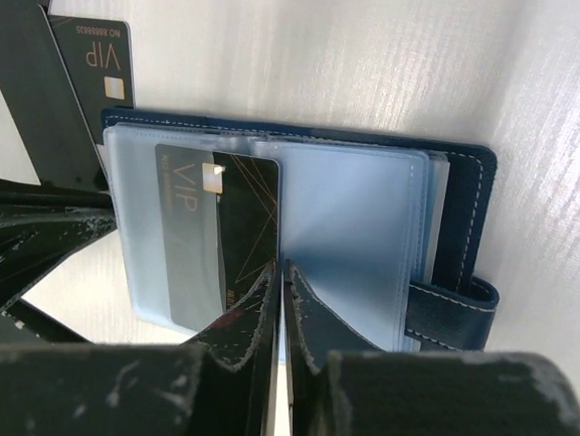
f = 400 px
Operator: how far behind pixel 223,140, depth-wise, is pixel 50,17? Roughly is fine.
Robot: Pixel 50,17 is farther from the camera than pixel 223,140 by 3 cm.
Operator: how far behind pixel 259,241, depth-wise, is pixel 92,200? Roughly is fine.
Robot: Pixel 92,200 is farther from the camera than pixel 259,241 by 4 cm.
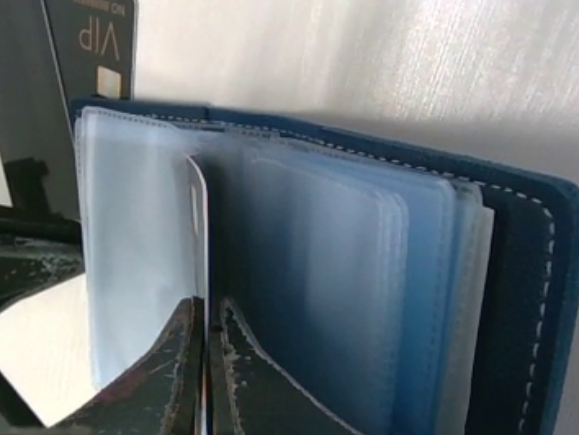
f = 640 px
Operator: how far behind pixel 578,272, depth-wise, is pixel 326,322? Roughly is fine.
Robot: Pixel 326,322 is farther from the camera than pixel 578,272 by 2 cm.
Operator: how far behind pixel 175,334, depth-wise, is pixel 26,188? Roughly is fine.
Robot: Pixel 26,188 is farther from the camera than pixel 175,334 by 12 cm.
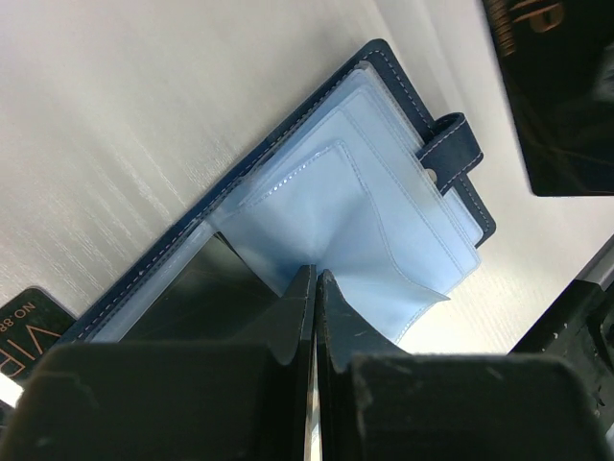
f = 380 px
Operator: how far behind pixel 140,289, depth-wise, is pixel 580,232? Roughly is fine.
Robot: Pixel 580,232 is farther from the camera than pixel 140,289 by 11 cm.
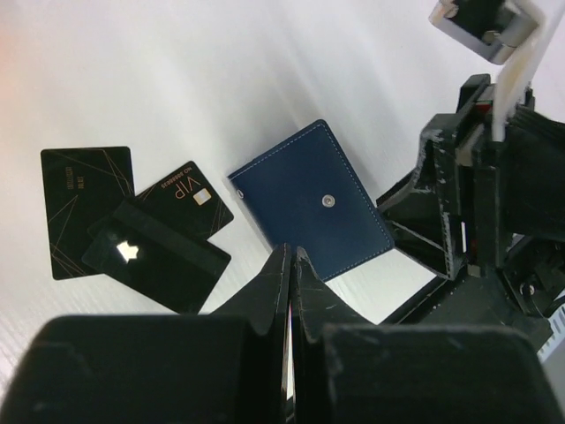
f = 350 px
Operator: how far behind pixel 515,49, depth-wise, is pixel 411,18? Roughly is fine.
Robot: Pixel 411,18 is farther from the camera than pixel 515,49 by 19 cm.
